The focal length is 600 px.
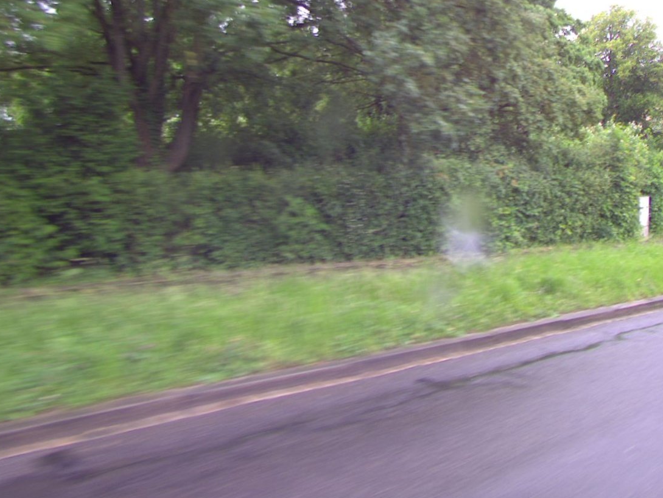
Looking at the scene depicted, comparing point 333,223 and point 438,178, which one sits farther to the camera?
point 438,178

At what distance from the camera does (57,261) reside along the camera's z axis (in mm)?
8614

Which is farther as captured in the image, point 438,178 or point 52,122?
point 438,178

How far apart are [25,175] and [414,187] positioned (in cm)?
698

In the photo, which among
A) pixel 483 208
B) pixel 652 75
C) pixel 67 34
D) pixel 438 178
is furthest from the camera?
pixel 652 75

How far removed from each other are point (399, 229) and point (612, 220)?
896cm

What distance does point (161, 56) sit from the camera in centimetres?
1192

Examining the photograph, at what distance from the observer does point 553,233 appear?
16107 mm

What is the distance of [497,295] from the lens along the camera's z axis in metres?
7.32

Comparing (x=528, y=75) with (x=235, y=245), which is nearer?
(x=235, y=245)

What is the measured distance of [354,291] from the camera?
22.9 ft

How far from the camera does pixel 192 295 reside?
642 centimetres

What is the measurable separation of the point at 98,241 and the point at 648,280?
27.1ft

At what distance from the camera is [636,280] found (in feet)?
30.0

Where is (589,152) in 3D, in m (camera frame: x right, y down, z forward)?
(7.94, -2.86, 17.83)

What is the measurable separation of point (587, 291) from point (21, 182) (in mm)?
7945

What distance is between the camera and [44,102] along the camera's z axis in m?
8.44

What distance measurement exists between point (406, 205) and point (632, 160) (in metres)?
10.6

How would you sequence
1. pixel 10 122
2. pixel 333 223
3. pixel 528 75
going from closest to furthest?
pixel 10 122, pixel 333 223, pixel 528 75

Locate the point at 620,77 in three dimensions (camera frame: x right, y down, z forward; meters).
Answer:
(26.59, -15.10, 52.51)

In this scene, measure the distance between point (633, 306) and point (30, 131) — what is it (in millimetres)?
8764

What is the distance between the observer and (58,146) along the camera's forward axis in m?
8.94

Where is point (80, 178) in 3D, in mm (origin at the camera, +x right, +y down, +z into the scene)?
(-3465, -953, 8716)
